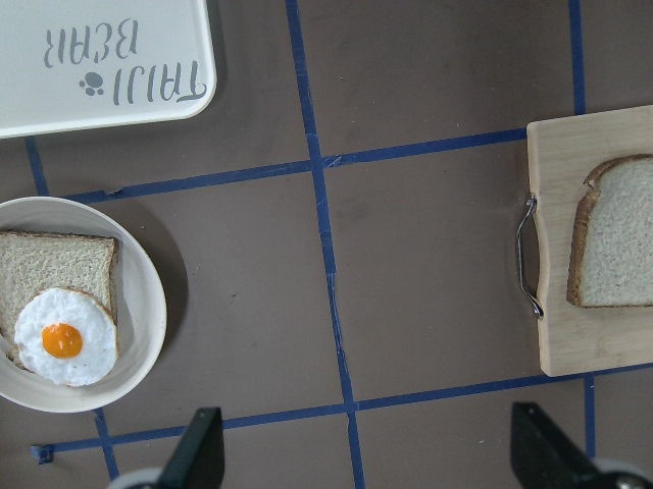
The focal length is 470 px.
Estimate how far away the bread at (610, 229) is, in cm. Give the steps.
Real size ≈ 12.9 cm
Edges: (610, 160), (610, 306)
Size in the image = 306 - 160 = 146 px
Depth = focal length * real size / size in the image = 470 * 12.9 / 146 = 41.5 cm
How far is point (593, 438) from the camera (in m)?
0.48
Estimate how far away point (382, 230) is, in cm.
43.3
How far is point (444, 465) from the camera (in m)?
0.48
